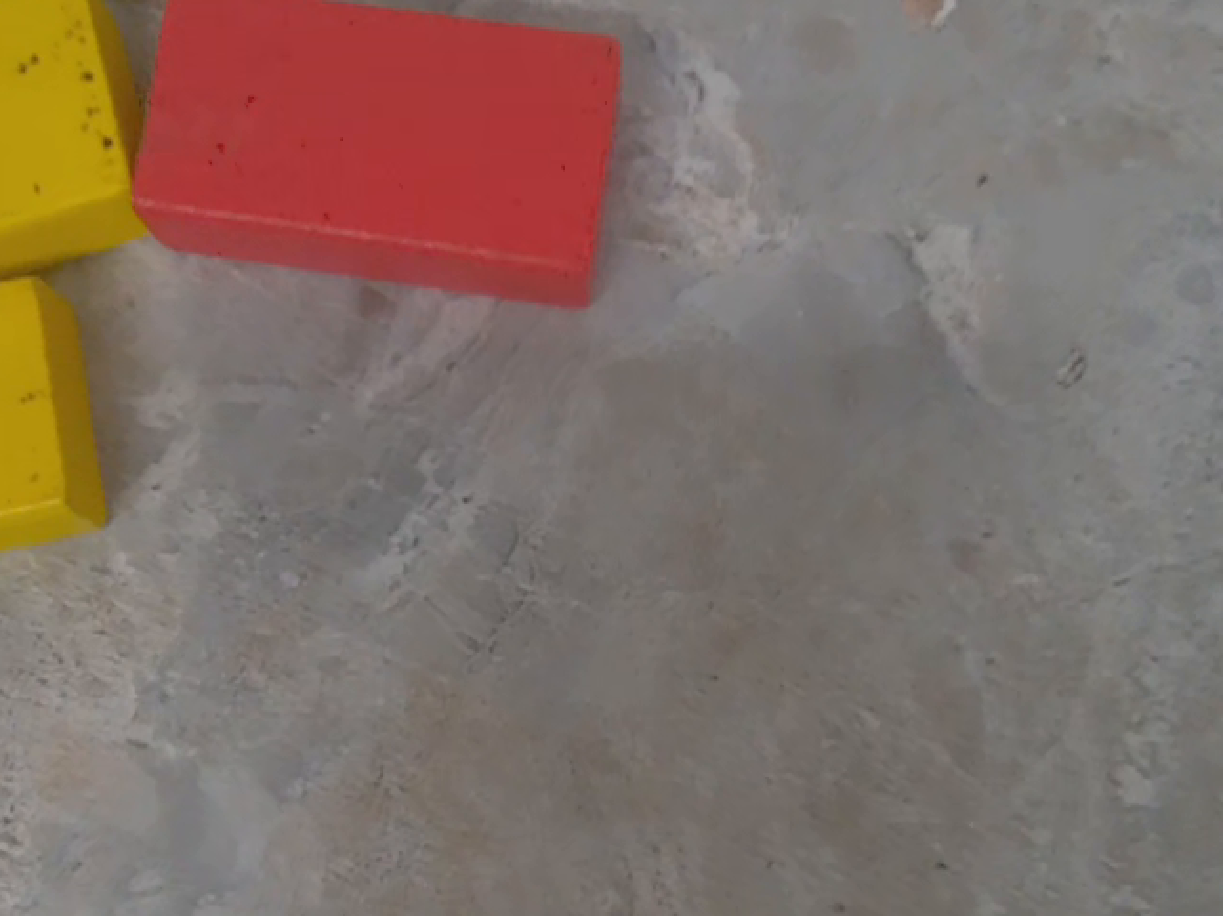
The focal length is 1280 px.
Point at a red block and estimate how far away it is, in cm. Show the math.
Position in the image: (378, 136)
Endpoints: (150, 109), (607, 175)
Size in pixels = sqrt((607 - 150)**2 + (175 - 109)**2) = 462 px
Actual size ~ 6.1 cm
Depth = focal length * actual size / size in pixels = 1280 * 6.1 / 462 = 16.9 cm
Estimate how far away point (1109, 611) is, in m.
0.172
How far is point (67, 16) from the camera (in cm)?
17.1
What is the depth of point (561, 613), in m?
0.175
